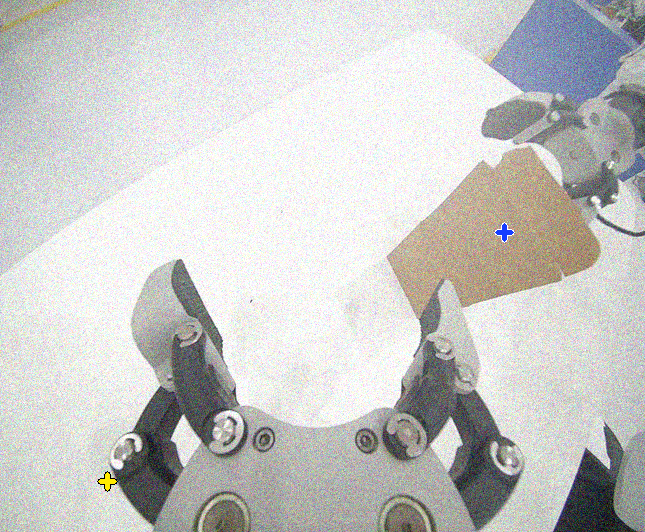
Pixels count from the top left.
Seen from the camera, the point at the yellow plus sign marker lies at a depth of 17 centimetres.
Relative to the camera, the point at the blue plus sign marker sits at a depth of 15 centimetres.
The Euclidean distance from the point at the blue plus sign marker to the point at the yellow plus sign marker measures 35 centimetres.
